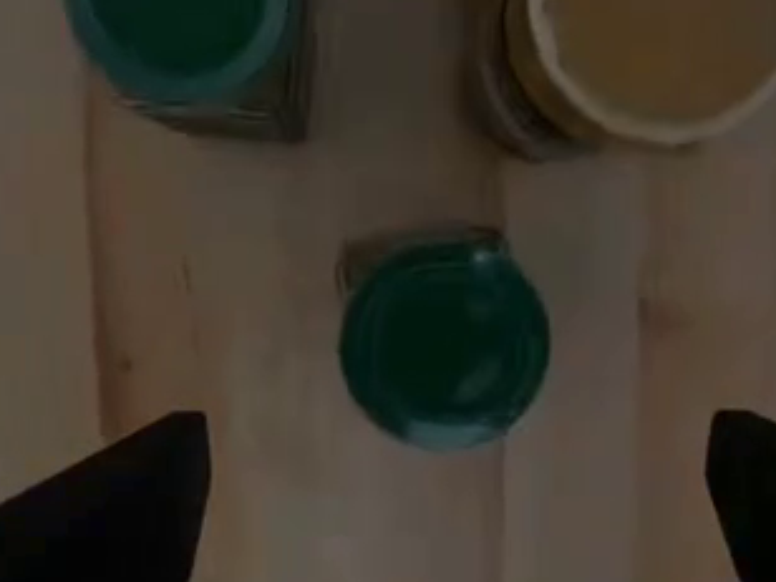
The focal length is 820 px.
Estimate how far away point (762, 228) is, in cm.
27.9
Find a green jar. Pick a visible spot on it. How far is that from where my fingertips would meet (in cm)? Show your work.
Where the fingertips would meet: pixel (469, 455), depth ≈ 11.0 cm
Green jar: pixel (444, 343), depth ≈ 16.8 cm
Forward = object depth − fingertip depth = 16.8 − 11.0 = 5.8 cm
Right of the fingertips ≈ 0.0 cm
Down from the fingertips ≈ -1.3 cm
Distance = √(forward² + right² + down²) = √(5.8² + 0.0² + (-1.3)²) = 5.9 cm
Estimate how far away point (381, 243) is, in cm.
27.5
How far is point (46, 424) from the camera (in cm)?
27.9
